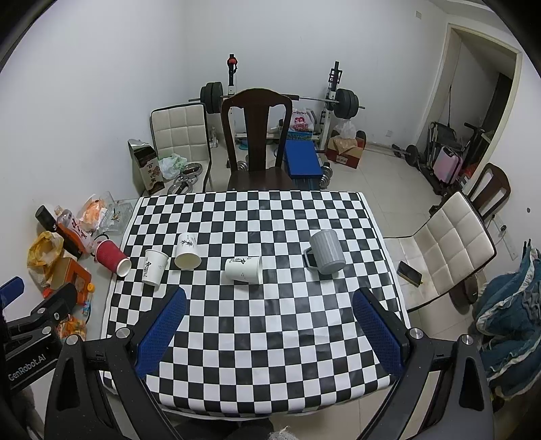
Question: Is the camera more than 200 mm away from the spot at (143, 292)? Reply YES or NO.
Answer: YES

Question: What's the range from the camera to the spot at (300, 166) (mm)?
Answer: The depth of the spot at (300, 166) is 1674 mm.

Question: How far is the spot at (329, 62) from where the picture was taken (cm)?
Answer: The camera sees the spot at (329, 62) at a depth of 156.0 cm.

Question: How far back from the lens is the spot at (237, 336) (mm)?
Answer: Along the camera's viewing axis, the spot at (237, 336) is 446 mm out.

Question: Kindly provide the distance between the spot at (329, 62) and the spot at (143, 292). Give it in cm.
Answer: The 3D distance between the spot at (329, 62) and the spot at (143, 292) comes to 238.7 cm.

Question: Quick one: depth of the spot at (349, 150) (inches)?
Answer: The z-distance from the camera to the spot at (349, 150) is 76.1 in.

